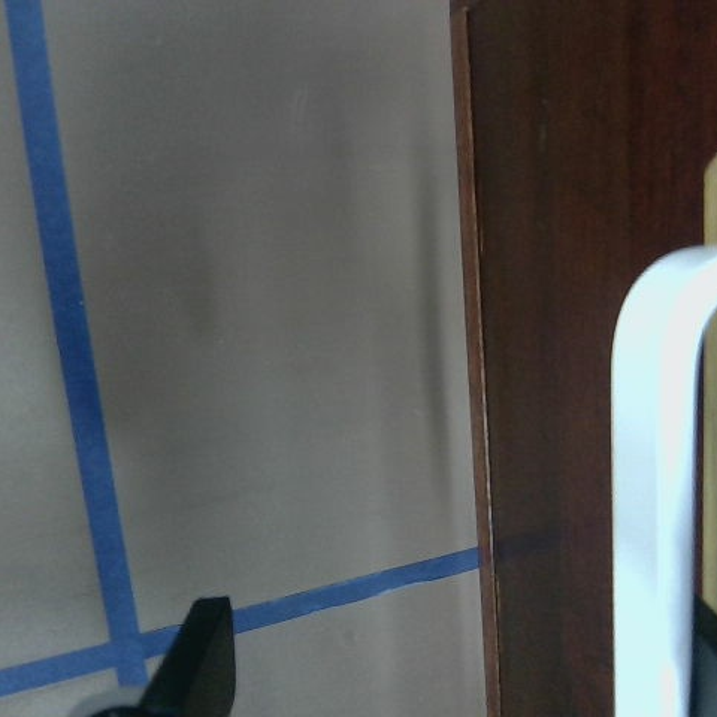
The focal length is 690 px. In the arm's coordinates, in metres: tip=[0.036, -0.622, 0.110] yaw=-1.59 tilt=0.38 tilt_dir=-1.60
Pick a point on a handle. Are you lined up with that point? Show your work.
Handle: at (650, 495)
Going straight down, the gripper lands at: (310, 481)
Offset right in the image ≈ 0.025 m
Offset up in the image ≈ 0.035 m (as if seen from straight overhead; perspective puts the point's pixel below the landing spot)
Image right, in the arm's axes = (cos(yaw), sin(yaw)) = (cos(-1.59), sin(-1.59)) = (-0.019, -1.000)
Image up, in the arm's axes = (-sin(yaw), cos(yaw)) = (1.000, -0.019)
Move = offset right × image right + offset up × image up = 0.025 × (-0.019, -1.000) + 0.035 × (1.000, -0.019) = (0.035, -0.026) m
Goal = tip + move = (0.036, -0.622) + (0.035, -0.026) = (0.071, -0.648) m
Distance to move = √(0.035² + (-0.026)²) = 0.044 m
Lined up (within 0.02 m)? 0.044 ≥ 0.02, so no
